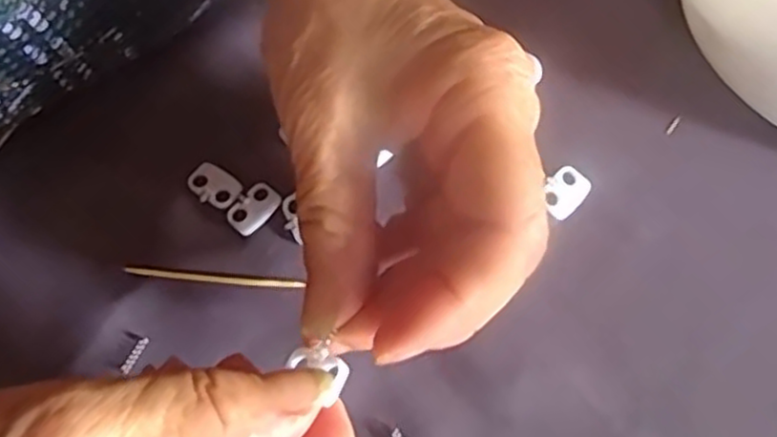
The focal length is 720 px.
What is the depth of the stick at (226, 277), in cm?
23.6
